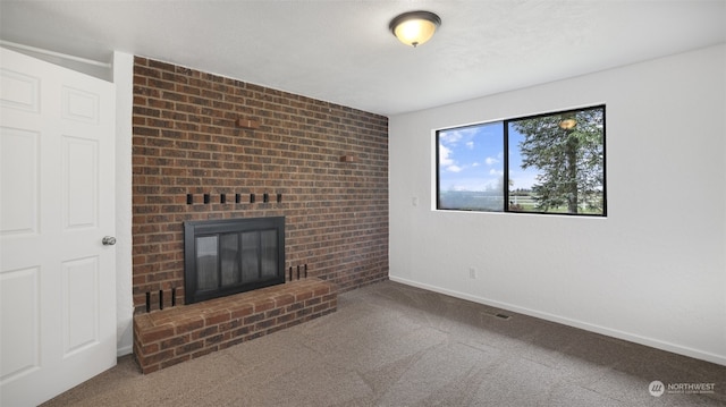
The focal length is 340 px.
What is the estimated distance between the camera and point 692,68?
2643 mm

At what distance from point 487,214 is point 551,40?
6.56ft

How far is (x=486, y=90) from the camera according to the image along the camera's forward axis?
365cm

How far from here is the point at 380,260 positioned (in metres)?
4.90

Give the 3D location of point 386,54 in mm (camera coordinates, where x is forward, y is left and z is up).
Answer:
(2744, -188, 1200)

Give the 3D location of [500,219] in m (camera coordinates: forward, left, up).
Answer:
(3.84, -1.56, -0.18)

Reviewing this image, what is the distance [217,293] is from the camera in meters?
3.20

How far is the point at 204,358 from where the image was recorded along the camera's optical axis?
2646mm

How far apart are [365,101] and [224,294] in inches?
105

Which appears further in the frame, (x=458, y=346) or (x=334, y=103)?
(x=334, y=103)

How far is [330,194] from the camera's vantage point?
168 inches

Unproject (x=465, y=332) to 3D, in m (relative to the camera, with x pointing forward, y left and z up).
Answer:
(3.15, -0.95, -1.20)

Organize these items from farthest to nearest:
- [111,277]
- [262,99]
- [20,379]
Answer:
[262,99]
[111,277]
[20,379]

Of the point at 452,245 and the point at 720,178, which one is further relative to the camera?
the point at 452,245

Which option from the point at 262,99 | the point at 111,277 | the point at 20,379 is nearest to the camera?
the point at 20,379

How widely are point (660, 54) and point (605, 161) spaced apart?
92cm

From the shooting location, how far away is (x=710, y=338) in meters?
2.60

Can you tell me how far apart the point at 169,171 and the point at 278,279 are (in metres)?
1.53

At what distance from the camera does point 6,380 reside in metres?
1.93

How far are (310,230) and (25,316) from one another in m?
2.47

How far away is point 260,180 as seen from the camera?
357cm

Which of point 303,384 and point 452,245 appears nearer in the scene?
point 303,384

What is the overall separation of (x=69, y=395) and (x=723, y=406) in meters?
4.09
